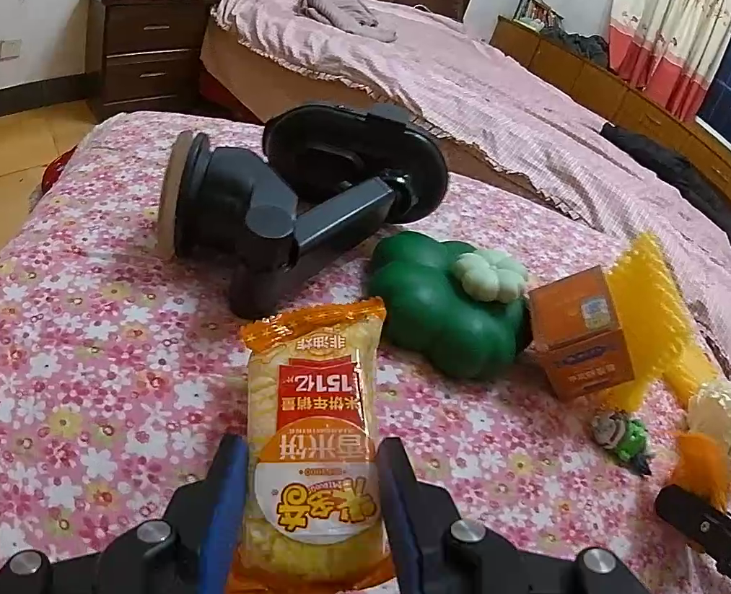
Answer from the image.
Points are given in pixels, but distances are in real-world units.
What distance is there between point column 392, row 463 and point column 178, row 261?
15.0 cm
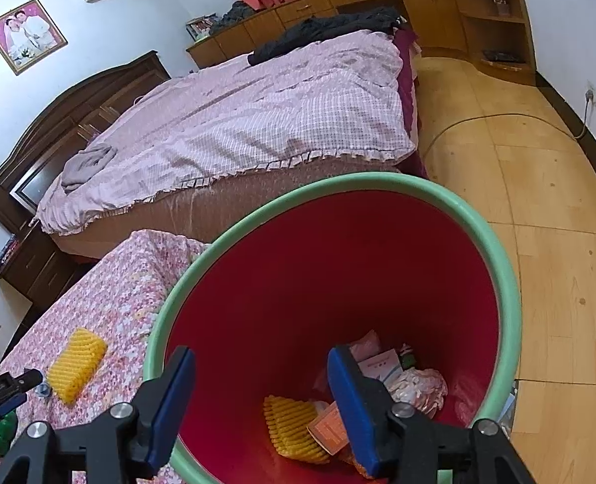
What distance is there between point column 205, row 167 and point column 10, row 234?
189.0 cm
